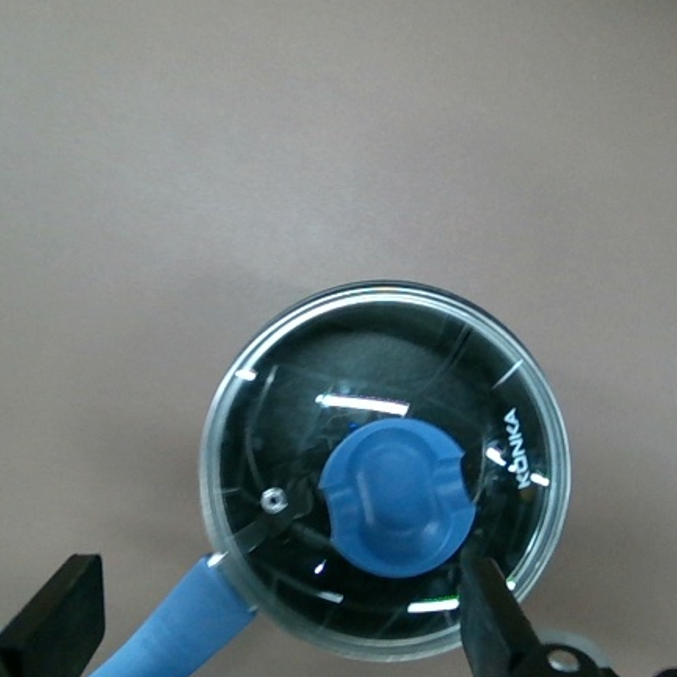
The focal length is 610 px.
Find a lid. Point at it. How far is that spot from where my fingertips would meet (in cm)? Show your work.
Where the fingertips would meet: pixel (284, 568), depth ~ 16.4 cm
Lid: pixel (386, 427), depth ~ 23.3 cm
Ahead = object depth - fingertip depth = 23.3 - 16.4 = 6.9 cm
Right of the fingertips ~ 3.5 cm
Down from the fingertips ~ -2.9 cm
Total distance = sqrt(ahead**2 + right**2 + down**2) = sqrt(6.9**2 + 3.5**2 + (-2.9)**2) = 8.3 cm
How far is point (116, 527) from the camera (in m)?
0.365
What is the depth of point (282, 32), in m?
0.363
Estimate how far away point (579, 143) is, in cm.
36.5
